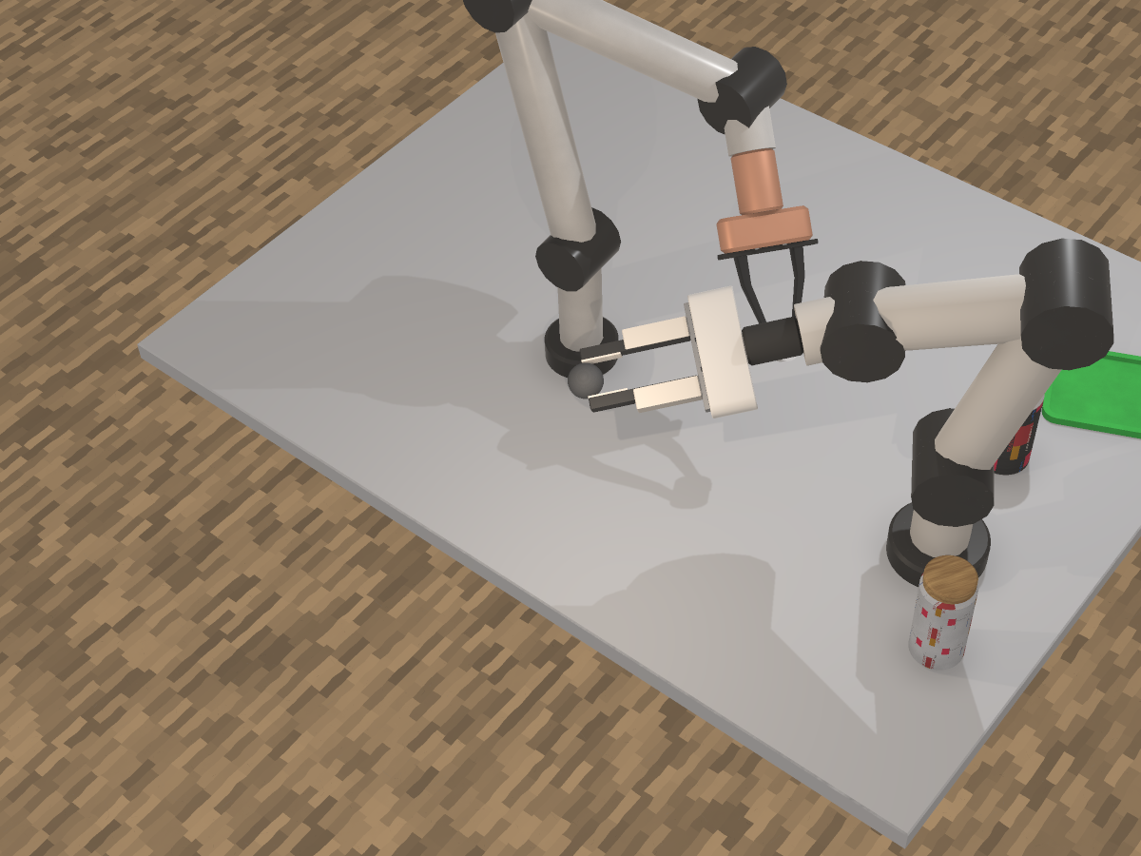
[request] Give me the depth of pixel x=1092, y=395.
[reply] Roughly 2.33 m.
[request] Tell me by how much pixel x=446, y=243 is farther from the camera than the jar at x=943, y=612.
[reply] Roughly 0.57 m.
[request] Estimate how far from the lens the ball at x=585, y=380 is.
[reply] Roughly 2.02 m.
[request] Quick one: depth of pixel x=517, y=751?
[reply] Roughly 2.88 m.
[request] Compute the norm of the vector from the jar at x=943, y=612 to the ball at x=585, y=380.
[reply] Roughly 0.46 m.
